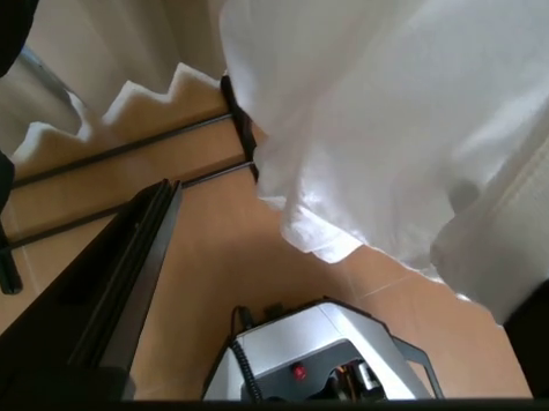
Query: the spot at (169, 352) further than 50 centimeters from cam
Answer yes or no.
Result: Yes.
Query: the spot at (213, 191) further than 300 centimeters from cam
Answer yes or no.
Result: No.
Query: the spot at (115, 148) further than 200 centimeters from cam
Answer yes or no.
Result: No.
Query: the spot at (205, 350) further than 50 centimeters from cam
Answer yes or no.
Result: Yes.
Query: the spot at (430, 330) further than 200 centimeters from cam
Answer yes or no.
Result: No.
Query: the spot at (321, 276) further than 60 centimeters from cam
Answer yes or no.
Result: Yes.
